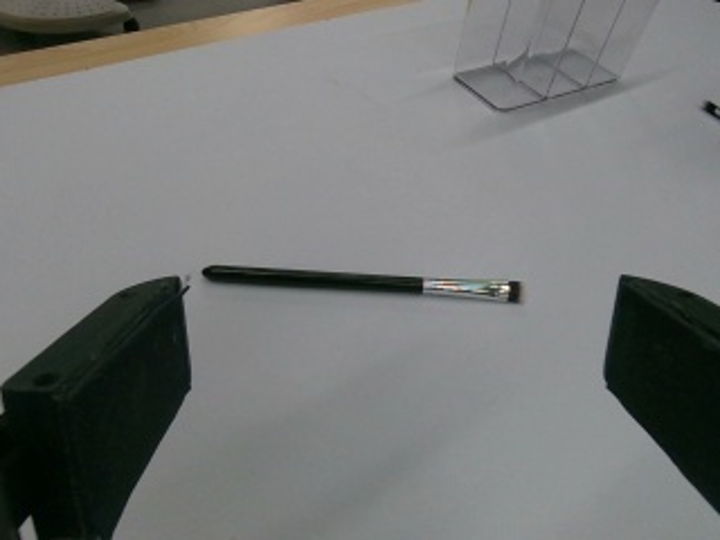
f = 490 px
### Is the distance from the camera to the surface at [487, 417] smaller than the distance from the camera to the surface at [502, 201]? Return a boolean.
true

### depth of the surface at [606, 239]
The surface at [606, 239] lies at roughly 10.4 inches from the camera.

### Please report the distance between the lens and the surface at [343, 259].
The surface at [343, 259] has a depth from the camera of 9.4 inches.

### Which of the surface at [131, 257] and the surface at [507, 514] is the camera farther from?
Between the surface at [507, 514] and the surface at [131, 257], the one that lies farther from the camera is the surface at [131, 257].

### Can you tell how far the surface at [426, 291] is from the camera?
The distance between the camera and the surface at [426, 291] comes out to 9.0 inches.

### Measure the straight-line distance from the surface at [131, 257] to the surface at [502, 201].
From the surface at [131, 257] to the surface at [502, 201] it is 7.8 inches.

